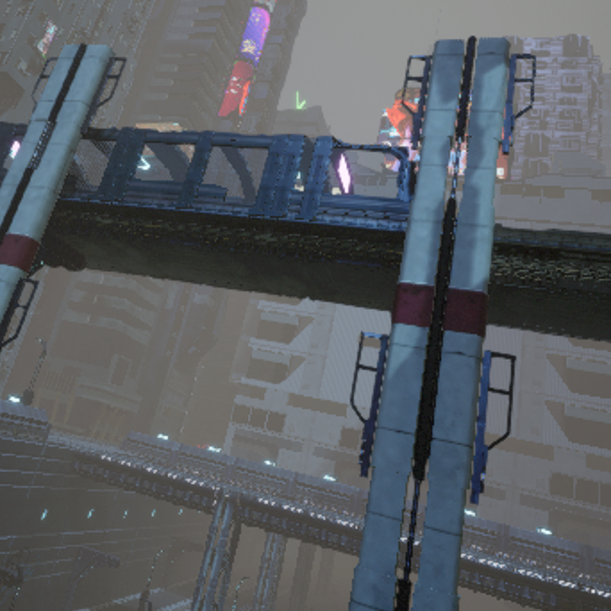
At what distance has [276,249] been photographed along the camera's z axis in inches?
701

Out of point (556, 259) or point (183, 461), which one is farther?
point (183, 461)

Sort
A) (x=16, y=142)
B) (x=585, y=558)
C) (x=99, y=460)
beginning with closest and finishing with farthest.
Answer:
(x=16, y=142)
(x=99, y=460)
(x=585, y=558)

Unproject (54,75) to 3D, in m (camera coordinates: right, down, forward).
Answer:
(-9.55, -8.74, 20.15)

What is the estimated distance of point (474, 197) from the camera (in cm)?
1526

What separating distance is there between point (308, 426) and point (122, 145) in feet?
217

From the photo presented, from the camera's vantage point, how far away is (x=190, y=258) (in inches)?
783

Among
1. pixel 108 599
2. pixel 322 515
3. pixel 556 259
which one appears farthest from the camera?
pixel 108 599

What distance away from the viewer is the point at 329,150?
17.9 metres

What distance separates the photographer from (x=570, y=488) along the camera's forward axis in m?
73.7

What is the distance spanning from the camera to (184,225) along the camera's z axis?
18.4 m

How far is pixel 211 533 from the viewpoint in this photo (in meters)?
40.5

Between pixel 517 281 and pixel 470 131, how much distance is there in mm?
4324

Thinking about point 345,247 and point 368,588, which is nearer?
point 368,588

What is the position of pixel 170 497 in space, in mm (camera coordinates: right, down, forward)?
(-9700, 13220, 41854)

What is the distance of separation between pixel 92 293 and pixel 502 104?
6949 centimetres

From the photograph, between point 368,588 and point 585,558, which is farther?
point 585,558

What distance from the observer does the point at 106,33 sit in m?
61.2

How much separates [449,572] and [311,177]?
11.1 meters

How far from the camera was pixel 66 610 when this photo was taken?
46.2 metres

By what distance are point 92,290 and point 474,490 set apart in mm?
71006

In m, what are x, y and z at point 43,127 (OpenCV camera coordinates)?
(-9.52, -6.49, 19.47)

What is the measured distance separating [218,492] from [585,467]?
168ft
